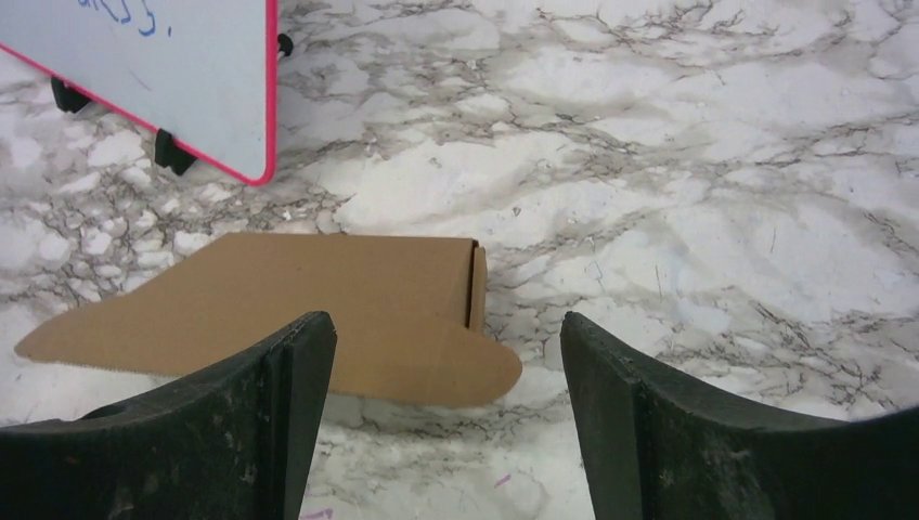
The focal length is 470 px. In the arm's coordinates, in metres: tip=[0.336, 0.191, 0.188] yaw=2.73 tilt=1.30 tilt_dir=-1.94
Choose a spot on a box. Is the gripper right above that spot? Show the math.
Box: at (325, 298)
Spot straight below the gripper: (469, 359)
Error right in the picture ≈ -0.077 m
Error up in the picture ≈ 0.038 m
Picture right, in the arm's axes = (cos(yaw), sin(yaw)) = (cos(2.73), sin(2.73)) = (-0.916, 0.400)
Picture up, in the arm's axes = (-sin(yaw), cos(yaw)) = (-0.400, -0.916)
Move = error right × picture right + error up × picture up = -0.077 × (-0.916, 0.400) + 0.038 × (-0.400, -0.916) = (0.055, -0.066) m
New position = tip + move = (0.336, 0.191) + (0.055, -0.066) = (0.391, 0.125) m
Length of the move = √(0.055² + (-0.066)²) = 0.086 m
Lined up (within 0.02 m)? 0.086 ≥ 0.02, so no
